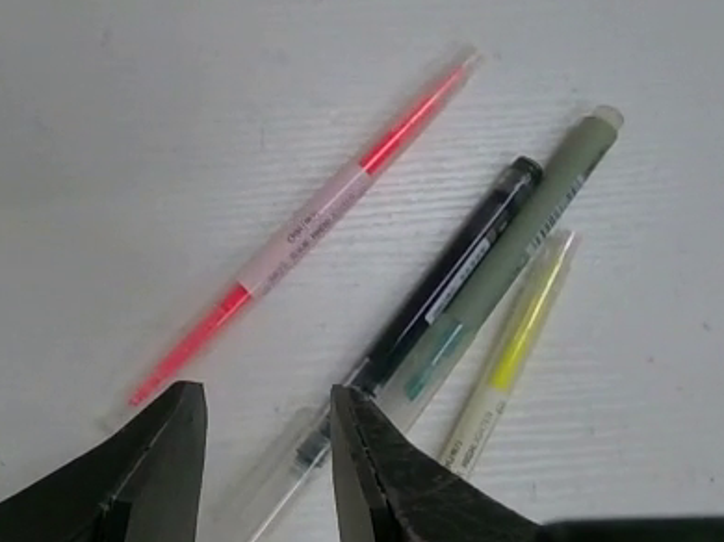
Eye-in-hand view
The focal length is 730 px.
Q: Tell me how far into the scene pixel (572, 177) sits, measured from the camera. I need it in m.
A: approx. 0.224 metres
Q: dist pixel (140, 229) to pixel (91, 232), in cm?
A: approx. 1.4 centimetres
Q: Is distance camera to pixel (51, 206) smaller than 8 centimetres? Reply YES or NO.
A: NO
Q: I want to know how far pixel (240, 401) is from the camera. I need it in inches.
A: approx. 8.1 inches
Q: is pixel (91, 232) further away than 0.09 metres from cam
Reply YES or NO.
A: YES
